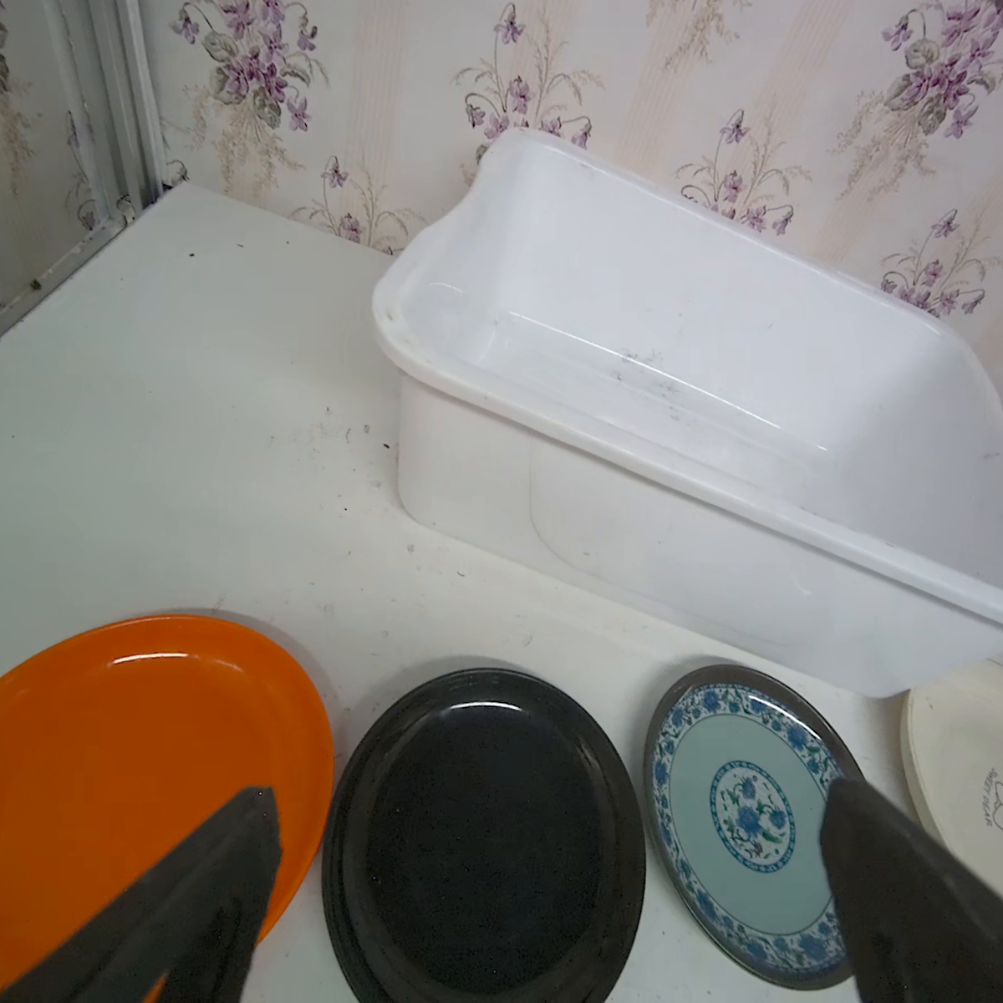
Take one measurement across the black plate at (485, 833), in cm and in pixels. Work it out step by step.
Physical size ≈ 15.0 cm
Opposite edges: (325, 835), (642, 835)
Size in pixels = 642 - 325 = 317 px
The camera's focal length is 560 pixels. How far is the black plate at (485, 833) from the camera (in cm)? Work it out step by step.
Depth = focal length * physical size / size in pixels = 560 * 15.0 / 317 = 26.5 cm
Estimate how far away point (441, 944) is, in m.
0.23
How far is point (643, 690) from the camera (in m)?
0.35
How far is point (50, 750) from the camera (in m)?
0.23
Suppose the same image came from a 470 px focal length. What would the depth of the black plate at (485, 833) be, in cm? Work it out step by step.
Depth = focal length * physical size / size in pixels = 470 * 15.0 / 317 = 22.2 cm
